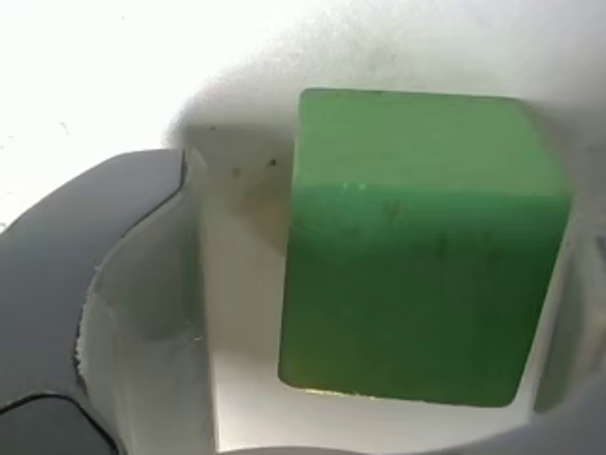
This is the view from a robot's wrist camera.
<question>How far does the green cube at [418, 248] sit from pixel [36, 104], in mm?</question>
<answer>about 84 millimeters</answer>
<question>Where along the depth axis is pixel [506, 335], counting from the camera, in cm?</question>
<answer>about 11.4 centimeters</answer>
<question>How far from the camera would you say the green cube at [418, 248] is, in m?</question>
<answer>about 0.108 meters</answer>
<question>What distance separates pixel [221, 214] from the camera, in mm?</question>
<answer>about 155 millimeters</answer>
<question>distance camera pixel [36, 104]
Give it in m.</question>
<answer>about 0.145 meters</answer>
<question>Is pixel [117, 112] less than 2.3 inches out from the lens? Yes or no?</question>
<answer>no</answer>
